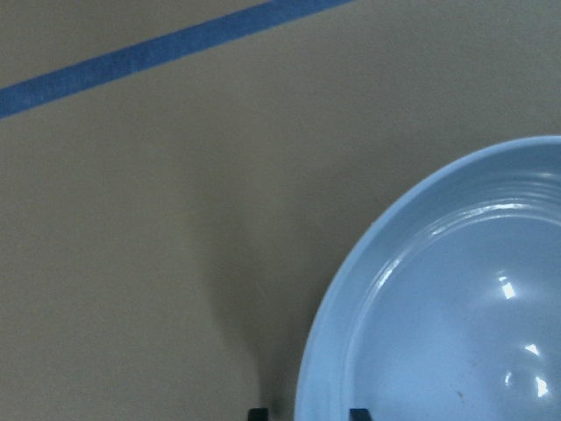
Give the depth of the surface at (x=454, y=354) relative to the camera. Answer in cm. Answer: approx. 16.7 cm
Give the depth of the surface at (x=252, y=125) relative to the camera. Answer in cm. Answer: approx. 15.9 cm
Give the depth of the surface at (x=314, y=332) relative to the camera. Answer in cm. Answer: approx. 16.2 cm
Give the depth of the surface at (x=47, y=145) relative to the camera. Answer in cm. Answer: approx. 14.7 cm
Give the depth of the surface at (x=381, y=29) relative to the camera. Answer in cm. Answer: approx. 16.6 cm
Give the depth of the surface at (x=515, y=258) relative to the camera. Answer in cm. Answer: approx. 16.9 cm
